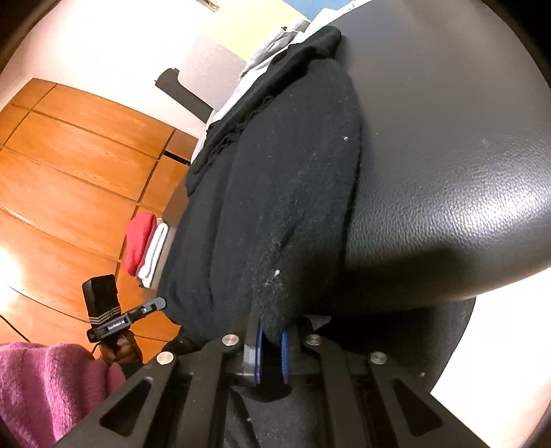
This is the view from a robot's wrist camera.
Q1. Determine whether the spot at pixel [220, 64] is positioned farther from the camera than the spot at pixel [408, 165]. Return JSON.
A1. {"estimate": true}

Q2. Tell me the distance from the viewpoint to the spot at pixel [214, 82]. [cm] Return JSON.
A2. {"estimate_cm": 91.2}

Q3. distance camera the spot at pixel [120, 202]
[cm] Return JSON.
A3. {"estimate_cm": 106.3}

